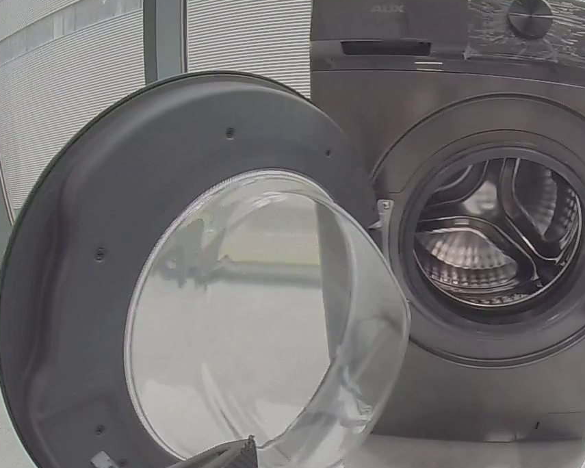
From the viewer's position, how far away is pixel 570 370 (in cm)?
47.2

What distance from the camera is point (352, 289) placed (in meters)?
0.40

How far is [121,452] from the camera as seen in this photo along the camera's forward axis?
241mm

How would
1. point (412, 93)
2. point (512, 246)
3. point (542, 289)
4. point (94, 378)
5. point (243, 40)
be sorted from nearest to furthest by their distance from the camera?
point (94, 378) < point (412, 93) < point (542, 289) < point (512, 246) < point (243, 40)

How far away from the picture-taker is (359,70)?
46.0 centimetres

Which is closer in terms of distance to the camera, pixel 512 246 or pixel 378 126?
pixel 378 126

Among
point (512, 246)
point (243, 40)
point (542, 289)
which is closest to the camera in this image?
point (542, 289)

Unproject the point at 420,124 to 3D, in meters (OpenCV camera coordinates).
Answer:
(0.166, -0.152, 0.454)

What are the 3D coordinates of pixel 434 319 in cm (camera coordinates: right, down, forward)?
(23.1, 14.4, 54.5)

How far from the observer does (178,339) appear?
0.907 feet

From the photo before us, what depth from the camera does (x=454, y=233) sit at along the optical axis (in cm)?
74.3

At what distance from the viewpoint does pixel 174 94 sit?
256mm

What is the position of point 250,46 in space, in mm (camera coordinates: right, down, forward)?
(-184, -675, 1269)

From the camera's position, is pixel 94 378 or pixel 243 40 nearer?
pixel 94 378

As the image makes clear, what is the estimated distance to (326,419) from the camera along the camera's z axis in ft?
1.27

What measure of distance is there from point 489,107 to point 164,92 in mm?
386

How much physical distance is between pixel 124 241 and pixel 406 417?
0.64m

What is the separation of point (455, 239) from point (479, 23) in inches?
19.34

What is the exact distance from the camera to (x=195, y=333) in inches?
11.34

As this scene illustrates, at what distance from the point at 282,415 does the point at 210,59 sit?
131.8 centimetres

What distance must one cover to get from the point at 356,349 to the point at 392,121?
1.009ft

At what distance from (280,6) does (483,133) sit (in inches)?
41.53

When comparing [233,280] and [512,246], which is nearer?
[233,280]
